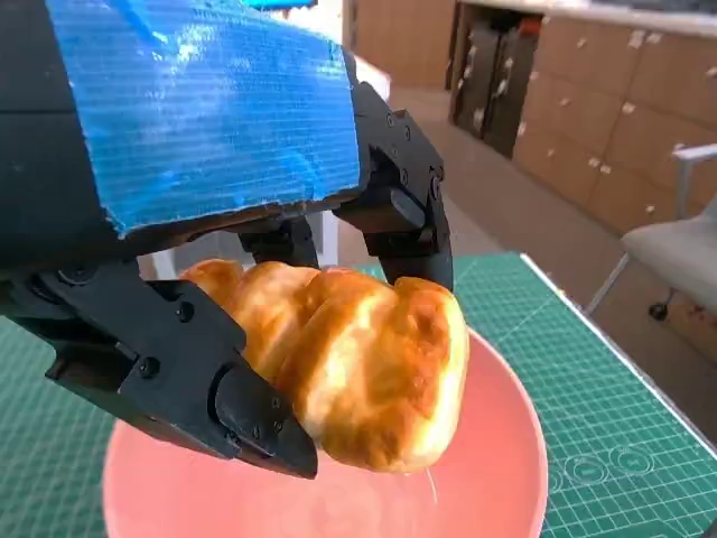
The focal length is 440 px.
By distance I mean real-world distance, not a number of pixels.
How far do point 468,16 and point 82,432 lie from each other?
131.58 inches

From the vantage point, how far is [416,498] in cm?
24.8

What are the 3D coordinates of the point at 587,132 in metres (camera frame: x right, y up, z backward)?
(1.072, 0.647, -2.027)

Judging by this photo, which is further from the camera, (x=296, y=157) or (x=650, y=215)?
(x=650, y=215)

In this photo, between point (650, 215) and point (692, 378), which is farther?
point (650, 215)

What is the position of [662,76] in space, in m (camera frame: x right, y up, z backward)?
(1.164, 0.743, -1.657)

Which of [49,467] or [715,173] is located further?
[715,173]

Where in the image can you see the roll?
[359, 369]

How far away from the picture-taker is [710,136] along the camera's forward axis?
152.0 cm

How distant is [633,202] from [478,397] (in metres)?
1.976

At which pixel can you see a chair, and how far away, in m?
[672,251], 1.052 m

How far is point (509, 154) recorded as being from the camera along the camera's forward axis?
2690 mm

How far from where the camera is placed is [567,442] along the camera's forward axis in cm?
29.9

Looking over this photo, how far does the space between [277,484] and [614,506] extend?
20.3cm

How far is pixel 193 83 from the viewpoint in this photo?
6.1 cm

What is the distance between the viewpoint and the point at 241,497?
0.243m

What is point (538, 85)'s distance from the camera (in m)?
2.312

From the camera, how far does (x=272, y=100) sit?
7.1 cm
